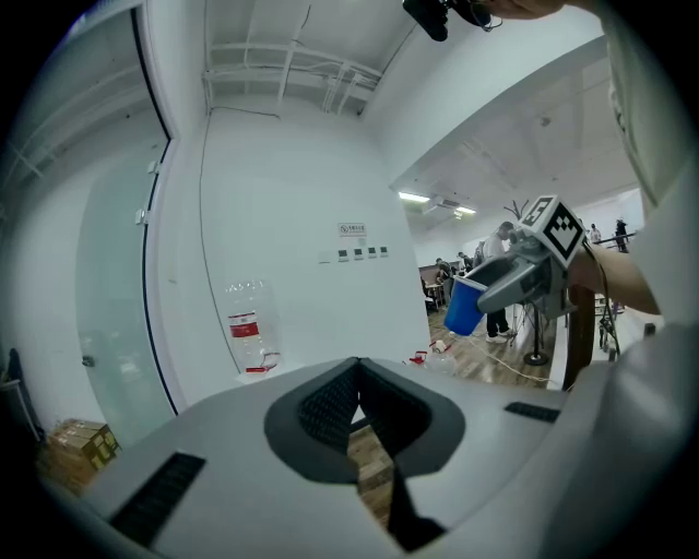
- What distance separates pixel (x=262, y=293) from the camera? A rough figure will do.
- 0.71 metres.
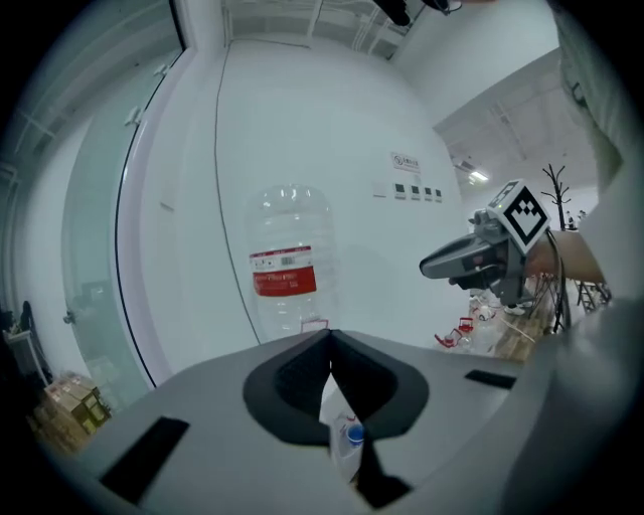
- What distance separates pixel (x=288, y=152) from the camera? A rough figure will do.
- 0.62 metres.
